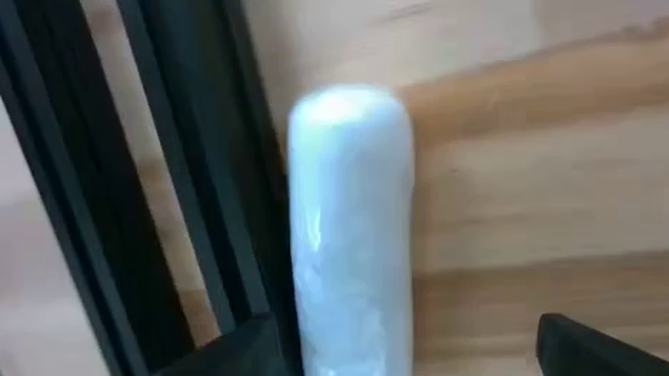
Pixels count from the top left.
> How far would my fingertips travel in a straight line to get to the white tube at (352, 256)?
0.9in
